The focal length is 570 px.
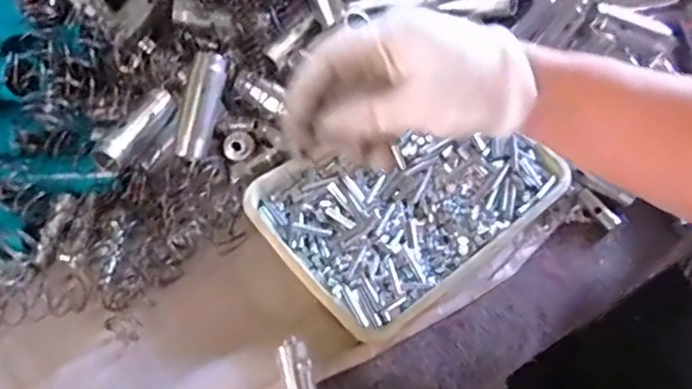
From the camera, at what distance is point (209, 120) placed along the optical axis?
1.233 ft

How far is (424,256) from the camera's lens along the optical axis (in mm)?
389

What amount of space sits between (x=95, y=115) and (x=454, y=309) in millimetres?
284

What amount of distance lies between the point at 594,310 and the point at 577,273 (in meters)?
0.029

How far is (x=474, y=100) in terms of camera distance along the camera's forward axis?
10.89 inches

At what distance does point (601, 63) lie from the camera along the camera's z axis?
296 mm

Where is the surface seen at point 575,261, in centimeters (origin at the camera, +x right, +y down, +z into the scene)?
(16.7, 4.9, 41.8)

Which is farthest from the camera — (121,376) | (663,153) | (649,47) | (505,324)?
(649,47)

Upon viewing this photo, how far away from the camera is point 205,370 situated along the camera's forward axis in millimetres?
361

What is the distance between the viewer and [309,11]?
1.436 feet

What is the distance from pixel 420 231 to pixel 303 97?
0.152 m

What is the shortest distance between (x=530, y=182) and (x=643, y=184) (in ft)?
0.279

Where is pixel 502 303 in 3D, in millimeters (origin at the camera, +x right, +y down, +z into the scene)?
(109, 75, 398)

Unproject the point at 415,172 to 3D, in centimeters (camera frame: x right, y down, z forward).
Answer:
(5.0, -1.6, 40.6)

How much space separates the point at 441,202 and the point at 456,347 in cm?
9.9

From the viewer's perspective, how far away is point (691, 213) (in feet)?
1.110

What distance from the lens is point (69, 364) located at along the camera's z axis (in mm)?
360

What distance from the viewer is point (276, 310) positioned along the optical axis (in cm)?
38.0

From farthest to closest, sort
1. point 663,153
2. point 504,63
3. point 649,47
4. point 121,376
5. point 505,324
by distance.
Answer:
point 649,47 → point 505,324 → point 121,376 → point 663,153 → point 504,63

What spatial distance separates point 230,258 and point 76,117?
0.472 feet

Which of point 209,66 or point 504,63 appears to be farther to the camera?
point 209,66

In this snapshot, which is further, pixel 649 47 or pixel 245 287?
pixel 649 47

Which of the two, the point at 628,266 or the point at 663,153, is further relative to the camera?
the point at 628,266
